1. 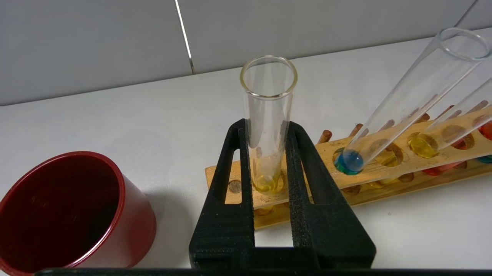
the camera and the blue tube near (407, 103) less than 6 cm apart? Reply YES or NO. NO
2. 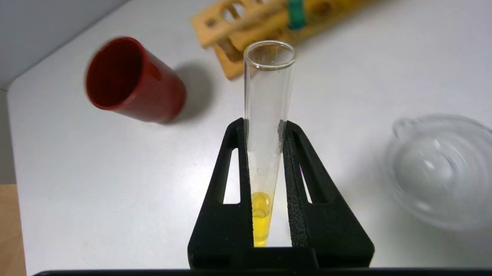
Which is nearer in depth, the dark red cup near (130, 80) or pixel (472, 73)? Pixel (472, 73)
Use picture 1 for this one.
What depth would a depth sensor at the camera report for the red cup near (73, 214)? 21 cm
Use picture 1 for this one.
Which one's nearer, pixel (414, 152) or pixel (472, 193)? Pixel (414, 152)
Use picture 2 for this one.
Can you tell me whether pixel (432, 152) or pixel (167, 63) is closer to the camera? Pixel (432, 152)
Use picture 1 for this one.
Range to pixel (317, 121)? 30 cm
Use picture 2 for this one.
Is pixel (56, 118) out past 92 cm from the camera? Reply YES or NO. NO
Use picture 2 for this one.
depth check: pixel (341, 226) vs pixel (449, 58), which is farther Pixel (449, 58)
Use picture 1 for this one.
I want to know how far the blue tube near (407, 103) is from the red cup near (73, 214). 26 cm
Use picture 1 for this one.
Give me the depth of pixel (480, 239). 23 cm
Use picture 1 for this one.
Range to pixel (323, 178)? 9 cm
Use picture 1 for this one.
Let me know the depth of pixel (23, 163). 29 cm
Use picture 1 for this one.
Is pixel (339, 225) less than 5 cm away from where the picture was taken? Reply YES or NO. NO
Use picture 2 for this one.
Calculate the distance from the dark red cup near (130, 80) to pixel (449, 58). 36 cm
